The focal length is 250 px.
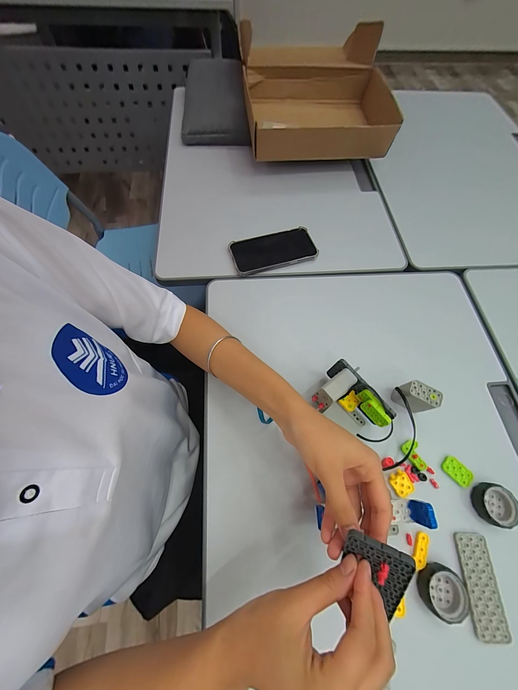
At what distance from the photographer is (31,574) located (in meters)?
0.160

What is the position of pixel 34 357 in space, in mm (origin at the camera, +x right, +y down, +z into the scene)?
(-161, 9, 178)

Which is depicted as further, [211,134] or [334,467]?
[211,134]

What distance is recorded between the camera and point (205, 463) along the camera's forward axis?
0.346 meters

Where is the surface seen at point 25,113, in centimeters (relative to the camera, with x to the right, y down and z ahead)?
(-79.9, -79.4, 85.2)

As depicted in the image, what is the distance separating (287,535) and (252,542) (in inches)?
1.77

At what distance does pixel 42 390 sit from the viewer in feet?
0.584

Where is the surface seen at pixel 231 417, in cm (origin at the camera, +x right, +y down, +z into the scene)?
(-4.1, 10.7, 36.7)

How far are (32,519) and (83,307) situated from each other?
17.0 cm

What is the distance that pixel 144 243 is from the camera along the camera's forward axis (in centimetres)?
86.6

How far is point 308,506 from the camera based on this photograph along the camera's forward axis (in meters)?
0.324

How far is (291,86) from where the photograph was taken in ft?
1.968

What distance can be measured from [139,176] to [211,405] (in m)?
1.232

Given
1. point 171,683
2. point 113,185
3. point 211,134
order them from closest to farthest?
1. point 171,683
2. point 211,134
3. point 113,185

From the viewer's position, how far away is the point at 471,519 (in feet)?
1.072

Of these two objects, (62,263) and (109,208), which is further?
(109,208)

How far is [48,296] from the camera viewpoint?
20.4 centimetres

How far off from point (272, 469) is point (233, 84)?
78.1 cm

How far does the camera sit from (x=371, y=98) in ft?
1.906

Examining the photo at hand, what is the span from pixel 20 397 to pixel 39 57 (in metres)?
1.168

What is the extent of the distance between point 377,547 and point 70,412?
0.872 feet

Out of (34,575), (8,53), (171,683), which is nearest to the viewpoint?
(34,575)

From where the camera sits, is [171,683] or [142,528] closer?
[171,683]
